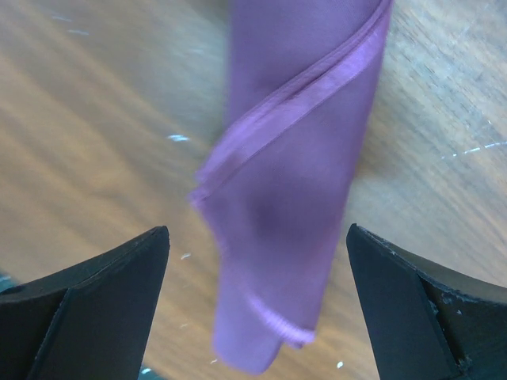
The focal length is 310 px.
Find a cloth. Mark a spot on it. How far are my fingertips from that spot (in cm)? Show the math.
Where the fingertips would meet: at (256, 232), depth ≈ 14.9 cm
Cloth: at (275, 178), depth ≈ 15.8 cm
Ahead = object depth - fingertip depth = 15.8 - 14.9 = 0.9 cm
Right of the fingertips ≈ 0.9 cm
Down from the fingertips ≈ -2.6 cm
Total distance = sqrt(ahead^2 + right^2 + down^2) = sqrt(0.9^2 + 0.9^2 + (-2.6)^2) = 2.9 cm
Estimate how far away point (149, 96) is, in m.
0.168
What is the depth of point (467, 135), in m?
0.148
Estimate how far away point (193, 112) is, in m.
0.168
